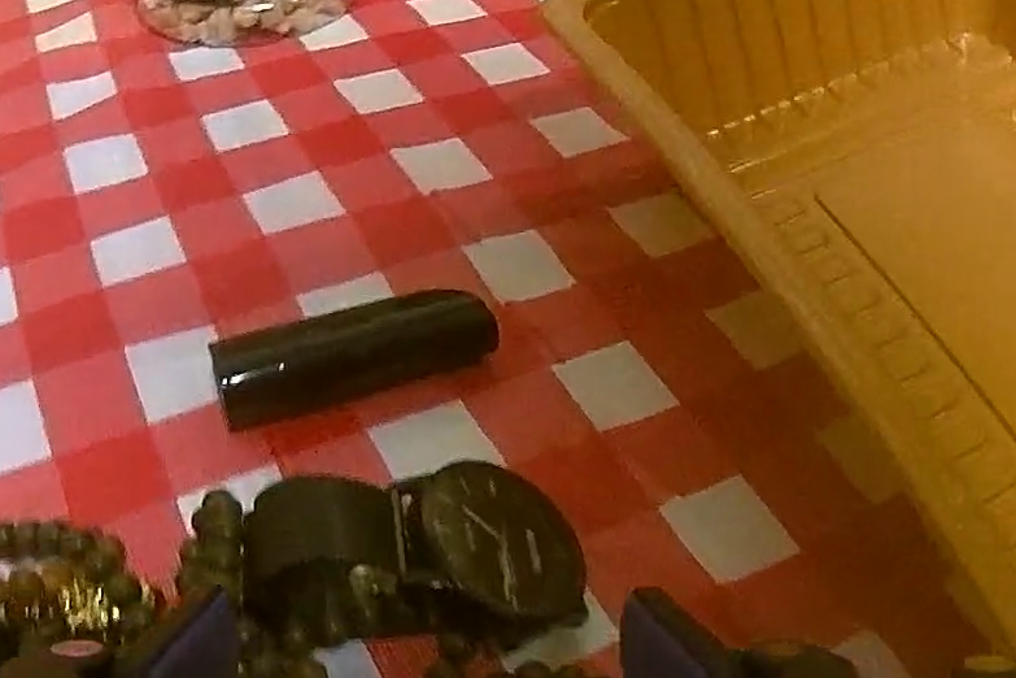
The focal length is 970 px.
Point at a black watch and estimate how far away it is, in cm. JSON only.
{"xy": [467, 544], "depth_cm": 20.2}
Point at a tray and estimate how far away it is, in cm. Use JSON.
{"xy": [986, 140], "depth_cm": 30.1}
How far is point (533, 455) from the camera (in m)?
0.25
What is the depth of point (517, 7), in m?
0.41
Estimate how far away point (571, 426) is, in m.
0.25
